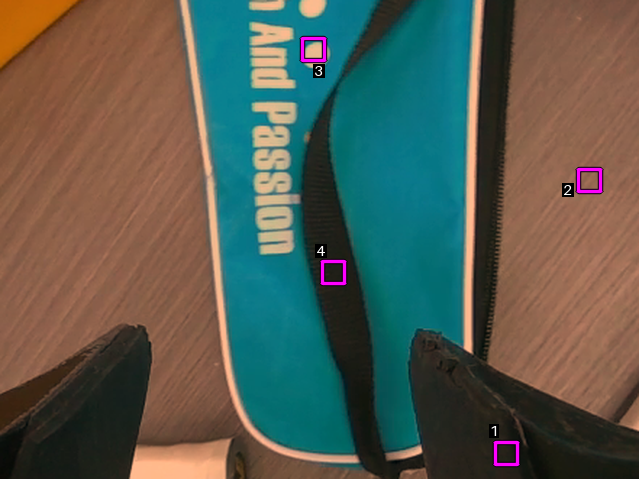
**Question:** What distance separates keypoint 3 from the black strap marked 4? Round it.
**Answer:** 0.10 m.

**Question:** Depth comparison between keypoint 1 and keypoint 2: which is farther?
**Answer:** Keypoint 2.

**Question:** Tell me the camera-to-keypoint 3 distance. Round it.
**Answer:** 0.25 m.

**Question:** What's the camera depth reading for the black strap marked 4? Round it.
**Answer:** 0.23 m.

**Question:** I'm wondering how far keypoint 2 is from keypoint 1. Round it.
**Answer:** 0.18 m.

